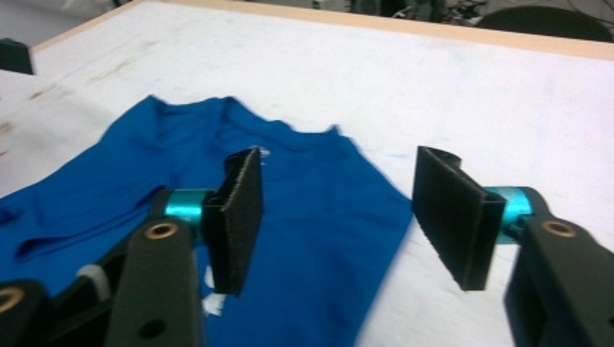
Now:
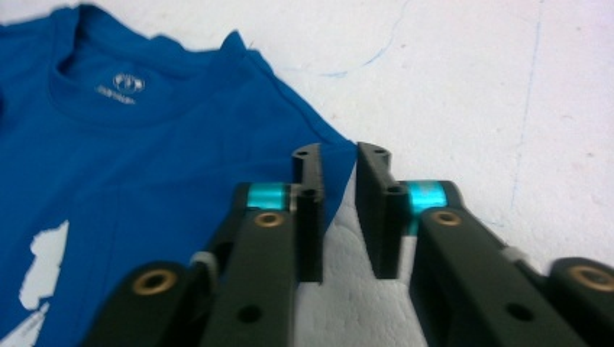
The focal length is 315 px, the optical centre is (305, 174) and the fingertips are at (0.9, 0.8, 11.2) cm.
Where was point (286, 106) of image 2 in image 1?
[371, 175]
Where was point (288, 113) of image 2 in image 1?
[372, 180]
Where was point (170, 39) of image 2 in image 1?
[283, 123]
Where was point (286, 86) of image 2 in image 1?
[367, 159]
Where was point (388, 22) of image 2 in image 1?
[435, 122]
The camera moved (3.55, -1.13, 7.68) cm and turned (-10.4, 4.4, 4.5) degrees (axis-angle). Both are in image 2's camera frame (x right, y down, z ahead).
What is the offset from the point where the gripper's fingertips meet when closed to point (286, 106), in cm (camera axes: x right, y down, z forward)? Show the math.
Same point in image 1: (371, 175)
Lens distortion: small
With the camera's turn undone = (371, 175) rotated by (10.4, -4.4, -4.5) degrees = (345, 113)
Disparity in x = 345 − 286 = 59 px
Pixels from centre = 345 − 305 = 40 px
Depth = (focal length × move right − pixels from centre × move ahead) / disparity = (315 × 3.55 − 40 × 7.68) / 59 = (1118.25 − 307.2) / 59 = 811.05 / 59 = 13.7 cm
Right of the camera = (x − centre x) × depth / focal length = (286 − 305) × 13.7 / 315 = -0.8 cm
Down from the camera = (y − centre y) × depth / focal length = (106 − 174) × 13.7 / 315 = -3.0 cm
From the fingertips = (right, down, depth) − fingertips = (-0.8, -3.0, 13.7) − (0.9, 0.8, 11.2) = (-1.7, -3.8, 2.5) cm
Between the fingers? no
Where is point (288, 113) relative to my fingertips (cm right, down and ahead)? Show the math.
Same point in image 1: (372, 180)
Lens distortion: small
With the camera's turn undone = (372, 180) rotated by (10.4, -4.4, -4.5) degrees = (346, 118)
Disparity in x = 346 − 288 = 58 px
Pixels from centre = 346 − 305 = 41 px
Depth = (focal length × move right − pixels from centre × move ahead) / disparity = (315 × 3.55 − 41 × 7.68) / 58 = (1118.25 − 314.88) / 58 = 803.37 / 58 = 13.9 cm
Right of the camera = (x − centre x) × depth / focal length = (288 − 305) × 13.9 / 315 = -0.8 cm
Down from the camera = (y − centre y) × depth / focal length = (113 − 174) × 13.9 / 315 = -2.7 cm
From the fingertips = (right, down, depth) − fingertips = (-0.8, -2.7, 13.9) − (0.9, 0.8, 11.2) = (-1.7, -3.5, 2.7) cm
Between the fingers? no
